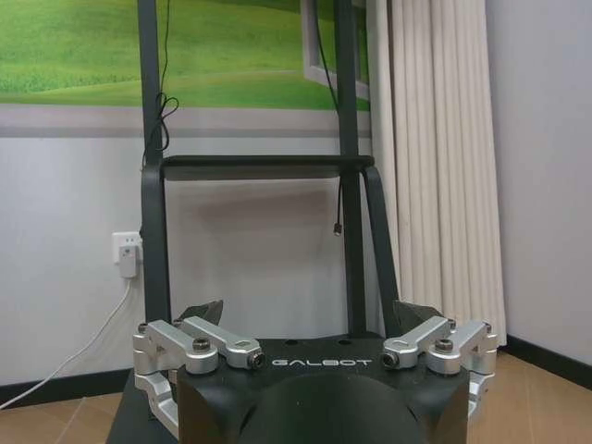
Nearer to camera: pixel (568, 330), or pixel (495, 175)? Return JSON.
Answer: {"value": "pixel (568, 330)"}
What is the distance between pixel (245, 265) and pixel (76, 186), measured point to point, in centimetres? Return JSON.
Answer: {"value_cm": 49.7}
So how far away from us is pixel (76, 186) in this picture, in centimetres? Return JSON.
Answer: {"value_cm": 94.5}
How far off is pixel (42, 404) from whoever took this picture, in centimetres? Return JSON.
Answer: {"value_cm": 91.6}
